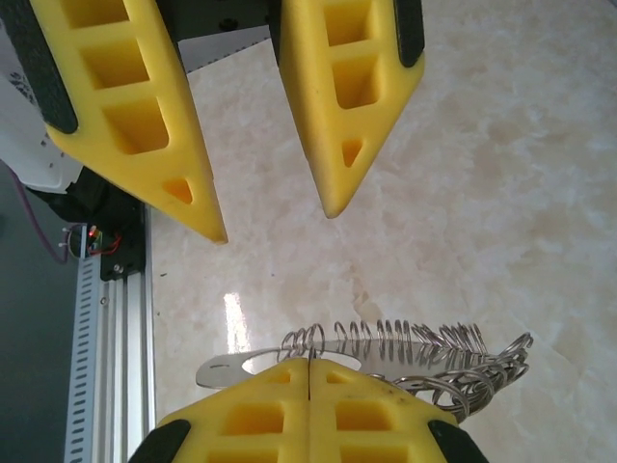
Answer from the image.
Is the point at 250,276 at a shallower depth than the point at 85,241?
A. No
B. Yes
B
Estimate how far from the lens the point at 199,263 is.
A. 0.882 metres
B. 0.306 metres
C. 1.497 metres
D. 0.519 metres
D
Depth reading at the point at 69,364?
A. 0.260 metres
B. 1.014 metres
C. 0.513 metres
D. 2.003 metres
C
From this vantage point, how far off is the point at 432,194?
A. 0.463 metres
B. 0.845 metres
A
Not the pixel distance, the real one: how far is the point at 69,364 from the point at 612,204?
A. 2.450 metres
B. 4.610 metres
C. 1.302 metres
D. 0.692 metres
D
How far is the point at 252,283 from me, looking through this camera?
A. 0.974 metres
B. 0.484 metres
B
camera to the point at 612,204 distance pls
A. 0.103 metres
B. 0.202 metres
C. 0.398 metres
C
